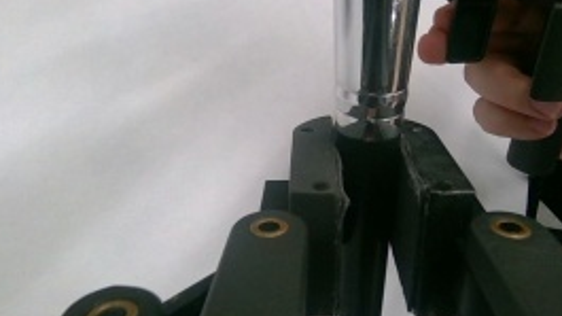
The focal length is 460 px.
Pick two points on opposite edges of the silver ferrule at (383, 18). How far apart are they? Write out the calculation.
Actual size ≈ 1.5 cm
Edge pixels: (336, 16), (417, 20)
Size in the image = √((417 − 336)² + (20 − 16)²) = 81 px
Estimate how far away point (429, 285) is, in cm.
8.1
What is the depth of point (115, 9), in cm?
22.4
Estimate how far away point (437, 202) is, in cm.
7.8
